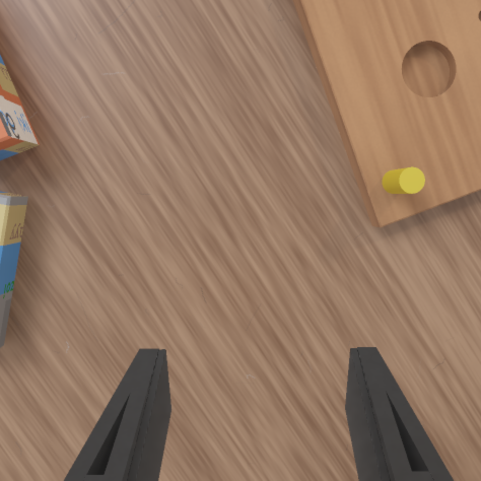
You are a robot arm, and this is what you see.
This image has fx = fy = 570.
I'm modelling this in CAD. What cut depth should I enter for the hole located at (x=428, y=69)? 6 mm
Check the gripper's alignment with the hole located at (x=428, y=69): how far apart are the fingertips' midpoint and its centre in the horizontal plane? 99 mm
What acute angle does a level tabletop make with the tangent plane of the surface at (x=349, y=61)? 0°
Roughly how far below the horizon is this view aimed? 85°
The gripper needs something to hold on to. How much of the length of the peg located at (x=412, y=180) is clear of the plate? 20 mm
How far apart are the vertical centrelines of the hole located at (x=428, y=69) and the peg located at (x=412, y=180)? 40 mm
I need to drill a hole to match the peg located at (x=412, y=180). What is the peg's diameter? 8 mm
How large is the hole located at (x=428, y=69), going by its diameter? 19 mm
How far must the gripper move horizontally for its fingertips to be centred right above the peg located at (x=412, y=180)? 64 mm
